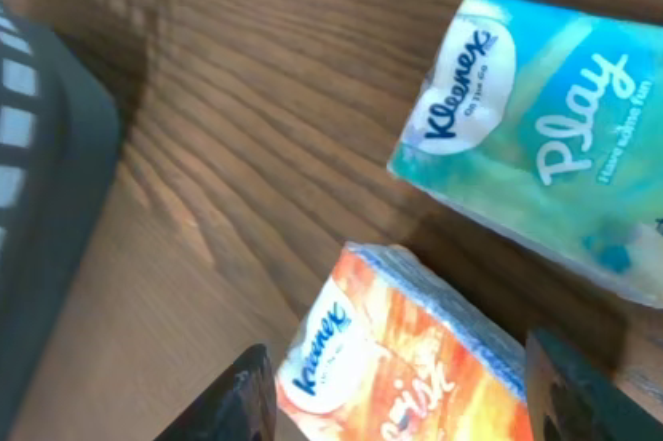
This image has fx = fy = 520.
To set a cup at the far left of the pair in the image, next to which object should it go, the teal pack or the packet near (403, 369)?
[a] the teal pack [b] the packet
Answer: b
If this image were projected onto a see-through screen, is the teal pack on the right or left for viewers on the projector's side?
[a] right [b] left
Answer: a
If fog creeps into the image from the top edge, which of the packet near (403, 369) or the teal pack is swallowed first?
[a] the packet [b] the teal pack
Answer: b
